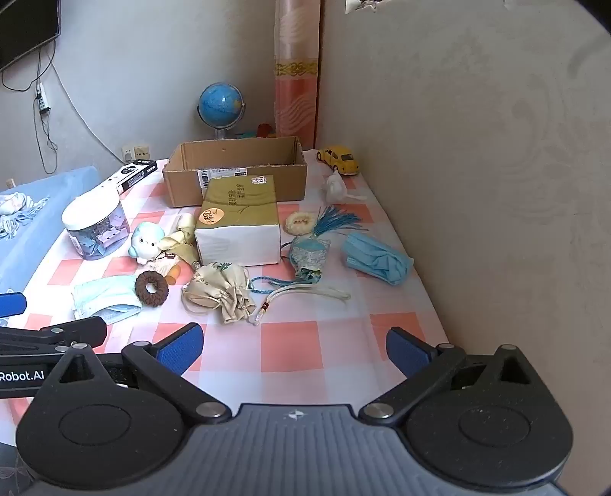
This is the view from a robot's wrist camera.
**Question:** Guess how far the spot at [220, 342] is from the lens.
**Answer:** I'd estimate 259 millimeters.

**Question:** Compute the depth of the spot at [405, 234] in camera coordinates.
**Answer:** Looks like 386 millimeters.

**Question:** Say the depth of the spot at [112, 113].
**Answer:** 1104 millimeters.

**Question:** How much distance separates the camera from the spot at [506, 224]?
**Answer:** I'd estimate 195 millimeters.

